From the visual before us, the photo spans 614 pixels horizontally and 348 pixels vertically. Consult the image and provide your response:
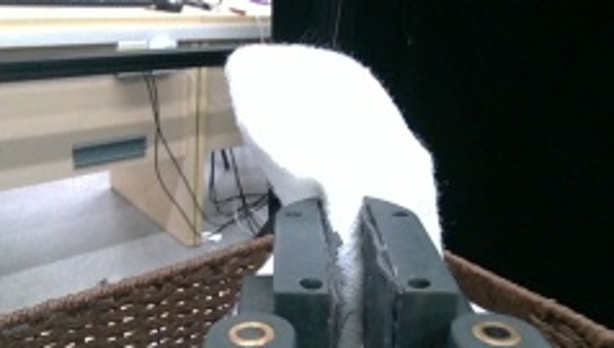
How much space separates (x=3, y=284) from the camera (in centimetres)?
147.6

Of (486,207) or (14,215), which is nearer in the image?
(486,207)

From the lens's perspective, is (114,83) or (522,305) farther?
(114,83)

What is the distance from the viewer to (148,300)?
0.358 metres

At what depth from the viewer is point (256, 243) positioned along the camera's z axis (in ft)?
1.358

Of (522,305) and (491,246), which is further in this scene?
(491,246)

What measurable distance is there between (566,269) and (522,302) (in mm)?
363

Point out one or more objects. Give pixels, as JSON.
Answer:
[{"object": "sock", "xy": [323, 137]}]

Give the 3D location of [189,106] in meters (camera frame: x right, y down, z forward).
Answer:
(-0.347, -0.195, 1.653)

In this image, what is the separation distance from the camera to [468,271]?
40.8 centimetres

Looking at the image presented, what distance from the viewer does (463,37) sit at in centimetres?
74.6

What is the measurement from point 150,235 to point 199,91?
1.706 ft

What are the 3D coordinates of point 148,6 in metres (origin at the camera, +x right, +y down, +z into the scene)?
(-0.385, -0.403, 1.367)

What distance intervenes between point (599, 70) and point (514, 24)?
114mm

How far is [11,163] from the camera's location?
1.377 meters

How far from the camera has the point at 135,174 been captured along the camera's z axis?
6.318 ft

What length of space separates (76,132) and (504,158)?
1.131 meters

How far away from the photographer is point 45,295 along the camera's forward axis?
1.458 metres
